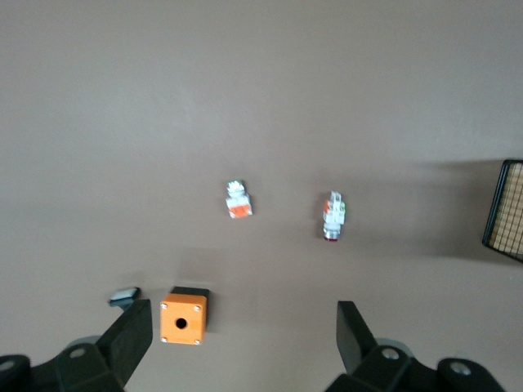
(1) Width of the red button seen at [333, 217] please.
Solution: Approximately 3.7 centimetres.
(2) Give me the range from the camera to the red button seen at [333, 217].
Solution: Approximately 53.6 centimetres.
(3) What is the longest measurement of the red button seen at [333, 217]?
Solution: Approximately 8.5 centimetres.
